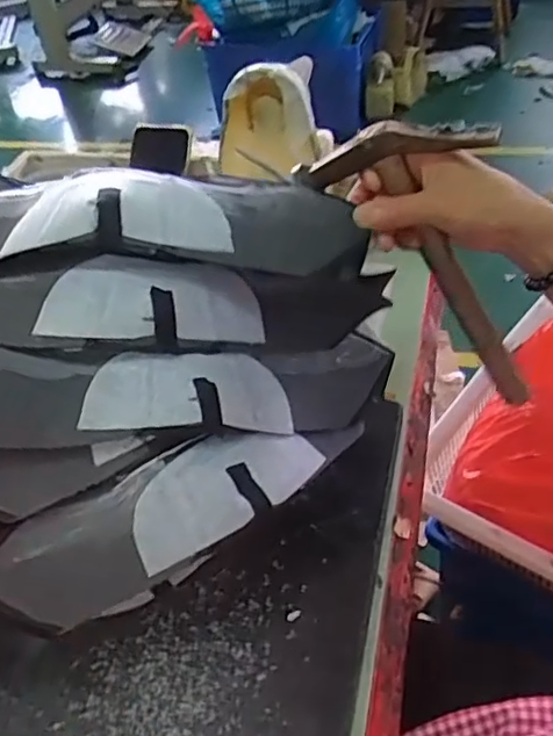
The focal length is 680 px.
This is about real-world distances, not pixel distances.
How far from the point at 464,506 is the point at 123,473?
1.492 feet

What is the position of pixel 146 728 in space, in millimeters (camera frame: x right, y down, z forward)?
(-82, 228, 428)

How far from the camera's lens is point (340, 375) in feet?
1.727

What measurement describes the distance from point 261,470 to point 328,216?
7.10 inches

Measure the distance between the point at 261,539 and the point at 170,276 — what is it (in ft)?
0.685

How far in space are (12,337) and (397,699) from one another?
14.30 inches

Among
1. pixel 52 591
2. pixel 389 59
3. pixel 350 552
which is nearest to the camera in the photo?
pixel 52 591

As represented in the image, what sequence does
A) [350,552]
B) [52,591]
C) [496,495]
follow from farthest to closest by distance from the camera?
1. [496,495]
2. [350,552]
3. [52,591]

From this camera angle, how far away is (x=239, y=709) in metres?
0.429

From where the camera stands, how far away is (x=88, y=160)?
85.6 cm

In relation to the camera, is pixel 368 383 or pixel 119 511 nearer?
pixel 119 511

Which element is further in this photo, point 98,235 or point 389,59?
point 389,59

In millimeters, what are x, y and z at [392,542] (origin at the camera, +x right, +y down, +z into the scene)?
(93, 140, 543)

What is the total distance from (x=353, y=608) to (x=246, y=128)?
0.475m

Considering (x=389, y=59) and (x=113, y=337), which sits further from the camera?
(x=389, y=59)

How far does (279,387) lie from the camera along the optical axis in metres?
0.495

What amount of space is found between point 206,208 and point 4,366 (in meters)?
0.164

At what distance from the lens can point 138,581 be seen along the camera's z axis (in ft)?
1.378

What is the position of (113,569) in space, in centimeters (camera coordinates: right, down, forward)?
(-10.1, 12.4, 41.9)

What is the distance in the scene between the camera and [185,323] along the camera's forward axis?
0.444 meters

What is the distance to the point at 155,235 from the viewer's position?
1.395 feet

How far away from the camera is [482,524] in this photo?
0.709 m

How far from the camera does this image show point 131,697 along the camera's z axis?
17.41 inches
